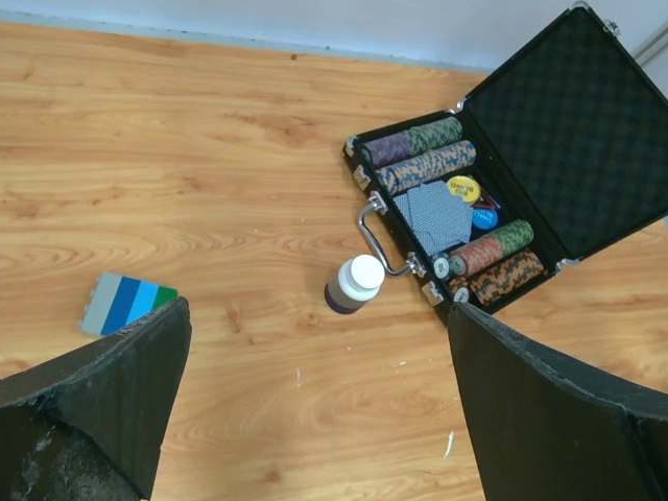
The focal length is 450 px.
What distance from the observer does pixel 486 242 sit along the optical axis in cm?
61.2

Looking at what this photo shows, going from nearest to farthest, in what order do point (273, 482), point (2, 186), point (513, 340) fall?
point (513, 340) → point (273, 482) → point (2, 186)

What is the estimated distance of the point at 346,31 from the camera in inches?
28.30

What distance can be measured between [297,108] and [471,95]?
269 mm

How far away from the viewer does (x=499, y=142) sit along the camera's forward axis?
2.272ft

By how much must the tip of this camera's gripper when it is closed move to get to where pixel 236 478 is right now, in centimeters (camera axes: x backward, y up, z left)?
(-29.6, -20.9, 9.3)

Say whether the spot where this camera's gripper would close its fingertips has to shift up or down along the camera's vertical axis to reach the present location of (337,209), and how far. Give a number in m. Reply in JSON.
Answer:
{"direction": "up", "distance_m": 0.074}

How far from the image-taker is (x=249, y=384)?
486mm

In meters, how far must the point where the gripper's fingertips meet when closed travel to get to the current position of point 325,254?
0.430

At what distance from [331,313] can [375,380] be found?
0.094 metres

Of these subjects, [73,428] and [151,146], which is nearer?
[73,428]

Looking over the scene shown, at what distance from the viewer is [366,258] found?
491 millimetres

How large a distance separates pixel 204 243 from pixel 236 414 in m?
0.199

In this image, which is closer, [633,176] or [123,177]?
[123,177]

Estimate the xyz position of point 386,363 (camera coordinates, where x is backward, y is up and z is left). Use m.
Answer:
(-0.544, -0.136, -0.063)

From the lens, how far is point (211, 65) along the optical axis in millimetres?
646

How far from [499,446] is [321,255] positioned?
1.556 ft

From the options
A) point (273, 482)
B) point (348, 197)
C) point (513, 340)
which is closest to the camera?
point (513, 340)

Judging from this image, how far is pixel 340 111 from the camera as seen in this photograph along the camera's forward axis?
2.250 ft

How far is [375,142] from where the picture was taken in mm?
622

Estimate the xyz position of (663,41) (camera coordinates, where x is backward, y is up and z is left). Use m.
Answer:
(-0.853, 0.391, -0.615)

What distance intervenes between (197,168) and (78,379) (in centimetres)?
52.5

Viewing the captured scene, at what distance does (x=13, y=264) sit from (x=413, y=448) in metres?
0.479

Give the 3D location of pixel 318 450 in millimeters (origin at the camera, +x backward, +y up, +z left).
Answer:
(-481, -214, 17)

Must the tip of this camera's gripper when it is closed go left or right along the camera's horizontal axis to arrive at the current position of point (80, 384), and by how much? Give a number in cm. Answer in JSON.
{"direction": "left", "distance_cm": 4.0}

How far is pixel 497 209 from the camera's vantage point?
673 mm
